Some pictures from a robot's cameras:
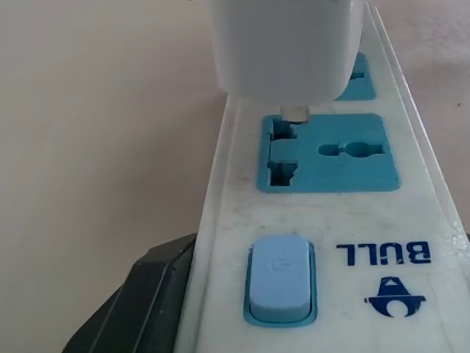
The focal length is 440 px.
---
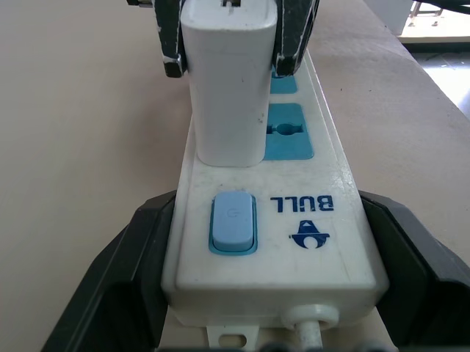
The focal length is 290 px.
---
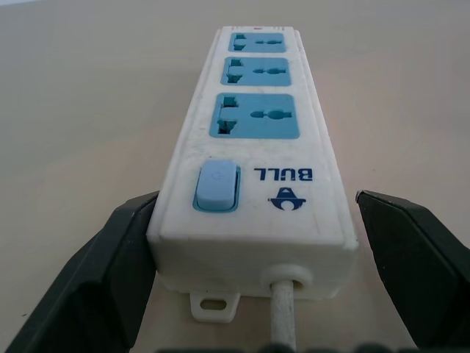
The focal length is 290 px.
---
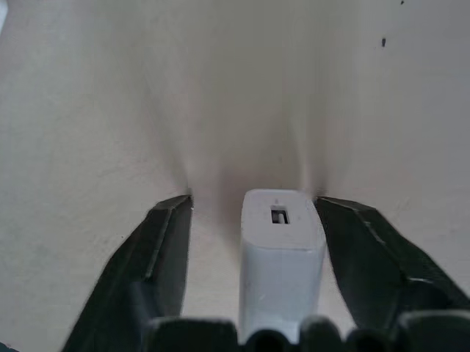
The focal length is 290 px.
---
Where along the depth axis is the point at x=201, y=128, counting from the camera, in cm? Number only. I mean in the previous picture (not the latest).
10.5
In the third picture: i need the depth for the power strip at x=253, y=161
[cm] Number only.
9.0
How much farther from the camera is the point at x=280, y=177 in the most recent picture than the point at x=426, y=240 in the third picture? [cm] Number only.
3.8
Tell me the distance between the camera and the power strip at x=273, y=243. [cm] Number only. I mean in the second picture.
7.9
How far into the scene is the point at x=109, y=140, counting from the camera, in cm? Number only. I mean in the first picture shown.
18.5
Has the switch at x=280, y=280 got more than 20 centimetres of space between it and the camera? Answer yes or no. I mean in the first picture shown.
no
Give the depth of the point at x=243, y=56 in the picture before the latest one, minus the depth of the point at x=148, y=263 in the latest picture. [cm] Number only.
7.6
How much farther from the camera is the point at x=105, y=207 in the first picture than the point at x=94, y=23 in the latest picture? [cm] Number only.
6.2
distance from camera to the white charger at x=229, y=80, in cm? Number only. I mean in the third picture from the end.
7.2
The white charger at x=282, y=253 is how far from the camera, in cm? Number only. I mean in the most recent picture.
7.6
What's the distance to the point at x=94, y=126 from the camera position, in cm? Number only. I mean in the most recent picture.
10.3
